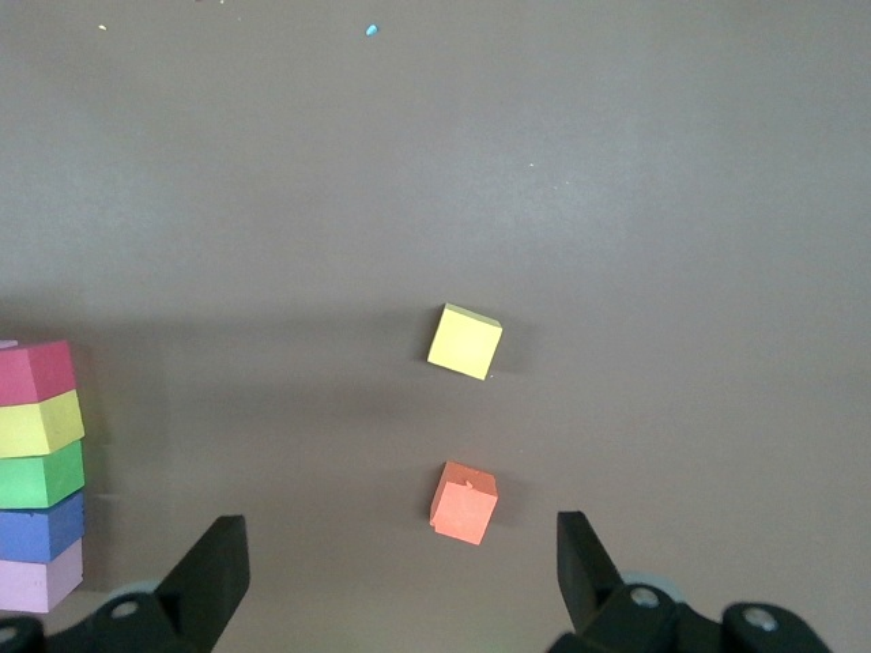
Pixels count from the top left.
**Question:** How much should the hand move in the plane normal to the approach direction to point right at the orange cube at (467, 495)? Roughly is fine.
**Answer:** right: 5 cm / down: 17 cm

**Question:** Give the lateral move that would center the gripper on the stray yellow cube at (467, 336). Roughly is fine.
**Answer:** right: 4 cm

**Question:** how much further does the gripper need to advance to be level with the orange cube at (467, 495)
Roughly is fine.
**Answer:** 39 cm

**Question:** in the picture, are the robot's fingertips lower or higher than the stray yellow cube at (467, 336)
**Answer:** lower

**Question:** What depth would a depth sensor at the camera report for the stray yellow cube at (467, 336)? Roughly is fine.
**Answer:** 54 cm

